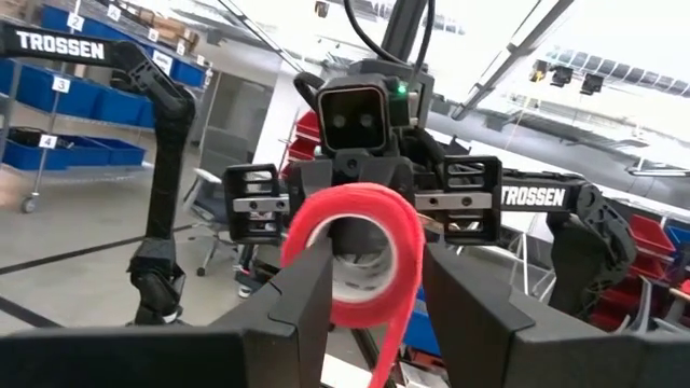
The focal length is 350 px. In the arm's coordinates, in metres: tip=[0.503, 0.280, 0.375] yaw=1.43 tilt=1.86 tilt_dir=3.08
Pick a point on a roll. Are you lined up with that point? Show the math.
Roll: pixel (361, 253)
Going straight down, the gripper lands at: (370, 291)
Error right in the image ~ -0.004 m
Error up in the image ~ 0.013 m
Image right, in the arm's axes = (cos(yaw), sin(yaw)) = (cos(1.43), sin(1.43)) = (0.140, 0.990)
Image up, in the arm's axes = (-sin(yaw), cos(yaw)) = (-0.990, 0.140)
Move = error right * image right + error up * image up = -0.004 * (0.140, 0.990) + 0.013 * (-0.990, 0.140) = (-0.013, -0.002) m
Goal = tip + move = (0.503, 0.280) + (-0.013, -0.002) = (0.490, 0.278) m
Distance to move = sqrt((-0.013)**2 + (-0.002)**2) = 0.013 m
Lined up (within 0.02 m)? 0.013 < 0.02, so yes
